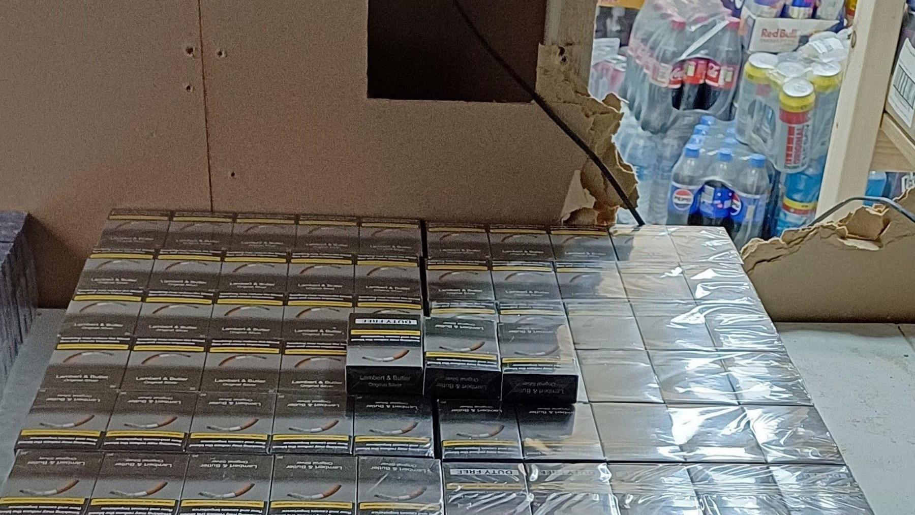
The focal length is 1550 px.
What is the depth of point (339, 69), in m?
1.272
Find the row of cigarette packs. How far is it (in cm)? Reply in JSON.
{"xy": [426, 429], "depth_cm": 106.0}
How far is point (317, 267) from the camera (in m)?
1.224
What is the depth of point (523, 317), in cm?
116.5
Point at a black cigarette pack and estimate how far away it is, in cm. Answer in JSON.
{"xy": [67, 420], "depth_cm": 104.6}
